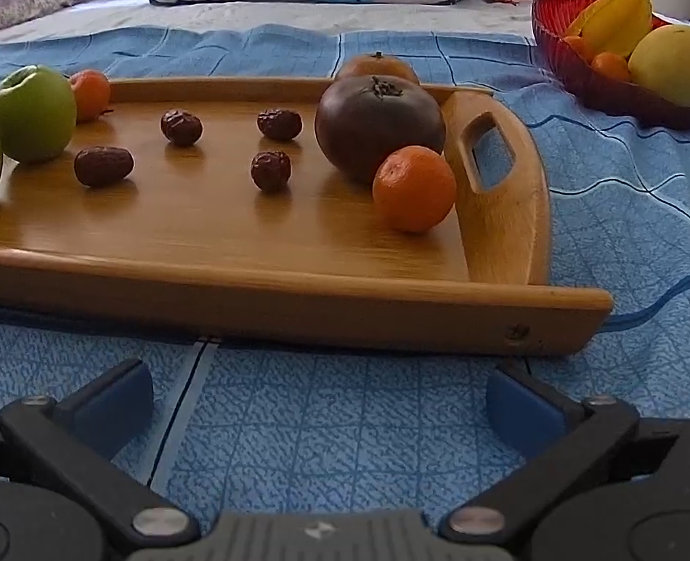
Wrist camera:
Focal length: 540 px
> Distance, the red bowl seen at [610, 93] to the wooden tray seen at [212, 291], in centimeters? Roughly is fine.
They're about 39 cm apart.
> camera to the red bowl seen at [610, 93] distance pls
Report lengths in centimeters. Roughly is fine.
Somewhere near 40 cm.
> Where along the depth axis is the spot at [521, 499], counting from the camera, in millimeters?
Looks like 64 mm.
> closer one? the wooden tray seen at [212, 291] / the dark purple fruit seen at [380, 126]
The wooden tray is nearer the lens.
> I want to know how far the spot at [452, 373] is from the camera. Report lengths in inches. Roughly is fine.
Maybe 7 in.
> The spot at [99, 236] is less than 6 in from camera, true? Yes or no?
no
